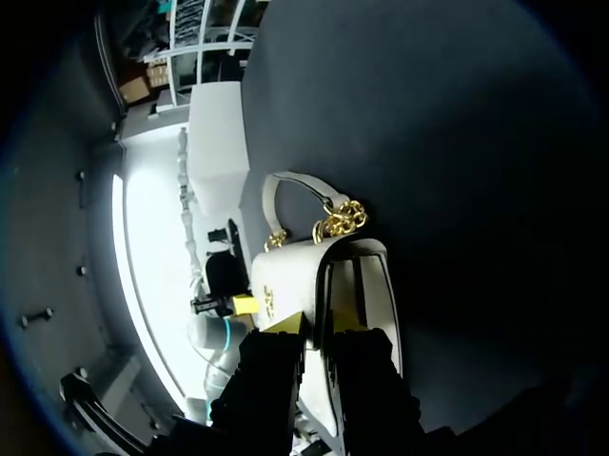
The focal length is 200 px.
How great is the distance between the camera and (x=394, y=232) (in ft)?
0.355

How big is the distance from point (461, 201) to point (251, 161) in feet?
1.351

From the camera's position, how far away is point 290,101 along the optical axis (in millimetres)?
188

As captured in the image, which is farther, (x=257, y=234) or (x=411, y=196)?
(x=257, y=234)

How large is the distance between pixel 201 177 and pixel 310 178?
338 mm

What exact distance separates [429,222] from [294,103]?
18.4 cm

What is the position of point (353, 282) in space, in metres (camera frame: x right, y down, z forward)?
(0.022, 0.026, 0.110)

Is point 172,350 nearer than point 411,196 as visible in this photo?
No

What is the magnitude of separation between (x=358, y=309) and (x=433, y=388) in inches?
3.18

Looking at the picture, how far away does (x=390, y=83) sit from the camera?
0.081 m

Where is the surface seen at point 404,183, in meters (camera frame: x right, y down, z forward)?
(0.046, -0.027, 0.095)

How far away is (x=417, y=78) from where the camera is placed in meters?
0.066

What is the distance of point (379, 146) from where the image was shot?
0.339ft

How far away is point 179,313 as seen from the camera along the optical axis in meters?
2.129

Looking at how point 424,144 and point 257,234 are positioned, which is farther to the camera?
point 257,234

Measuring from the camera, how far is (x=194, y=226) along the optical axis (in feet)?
7.598

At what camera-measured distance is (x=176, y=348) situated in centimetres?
202.3
